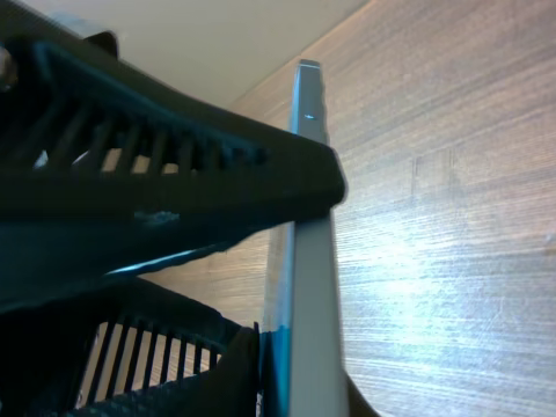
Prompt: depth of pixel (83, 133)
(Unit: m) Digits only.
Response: 0.070

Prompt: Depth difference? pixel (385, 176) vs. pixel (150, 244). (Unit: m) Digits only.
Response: 0.325

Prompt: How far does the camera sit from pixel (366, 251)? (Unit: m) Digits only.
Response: 0.362

